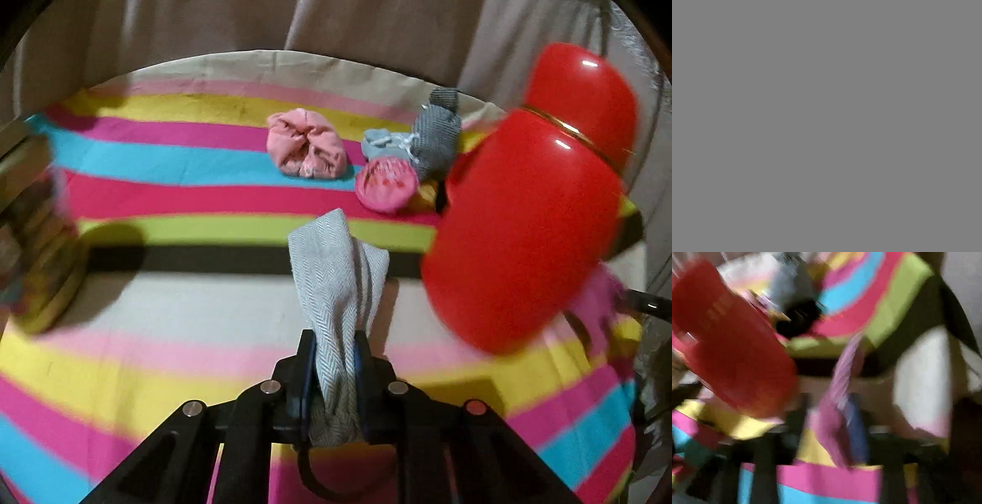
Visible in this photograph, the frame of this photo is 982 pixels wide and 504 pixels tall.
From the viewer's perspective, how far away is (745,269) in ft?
1.213

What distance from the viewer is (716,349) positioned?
5.85 inches

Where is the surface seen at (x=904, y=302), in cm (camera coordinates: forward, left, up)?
(14.5, -8.0, 7.5)

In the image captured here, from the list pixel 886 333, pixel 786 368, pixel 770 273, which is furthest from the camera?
pixel 770 273

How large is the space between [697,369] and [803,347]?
20.0 centimetres

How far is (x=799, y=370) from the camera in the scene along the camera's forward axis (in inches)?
11.25

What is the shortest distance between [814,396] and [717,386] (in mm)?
140

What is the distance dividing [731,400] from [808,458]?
0.420ft

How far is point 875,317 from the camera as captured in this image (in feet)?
0.730

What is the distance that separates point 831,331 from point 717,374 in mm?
221

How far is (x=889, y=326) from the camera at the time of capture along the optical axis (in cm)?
18.6

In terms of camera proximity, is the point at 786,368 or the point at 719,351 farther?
the point at 786,368

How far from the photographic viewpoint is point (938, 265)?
235 millimetres

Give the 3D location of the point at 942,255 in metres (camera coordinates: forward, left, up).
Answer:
(0.208, -0.237, 0.239)

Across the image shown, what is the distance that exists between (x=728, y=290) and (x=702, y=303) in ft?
0.132

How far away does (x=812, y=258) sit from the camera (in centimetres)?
33.0

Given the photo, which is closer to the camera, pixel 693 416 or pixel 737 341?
pixel 737 341

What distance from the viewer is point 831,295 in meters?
0.342

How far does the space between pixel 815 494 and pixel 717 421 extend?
0.750ft

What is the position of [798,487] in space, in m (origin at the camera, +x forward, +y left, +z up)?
(0.183, 0.037, -0.145)

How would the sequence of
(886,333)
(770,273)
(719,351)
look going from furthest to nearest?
(770,273), (886,333), (719,351)

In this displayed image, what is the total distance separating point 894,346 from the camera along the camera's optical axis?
0.605ft

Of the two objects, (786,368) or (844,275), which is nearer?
(786,368)
